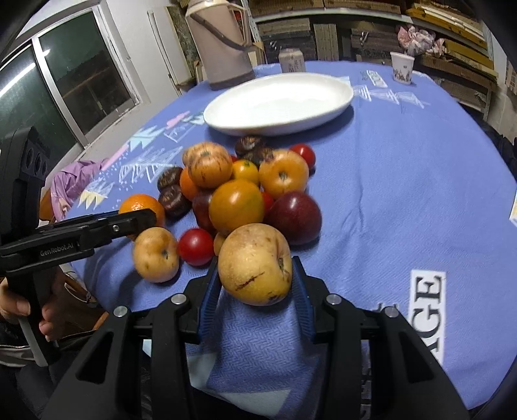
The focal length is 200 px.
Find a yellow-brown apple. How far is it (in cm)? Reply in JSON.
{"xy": [256, 265], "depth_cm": 9.4}
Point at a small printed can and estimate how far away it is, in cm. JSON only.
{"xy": [292, 60], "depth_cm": 38.3}
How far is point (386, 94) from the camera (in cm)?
29.4
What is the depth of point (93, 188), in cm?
33.7
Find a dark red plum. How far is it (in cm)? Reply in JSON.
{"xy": [296, 216], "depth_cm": 13.0}
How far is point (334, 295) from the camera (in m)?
0.077
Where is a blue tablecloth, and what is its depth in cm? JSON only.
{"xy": [403, 168], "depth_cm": 16.9}
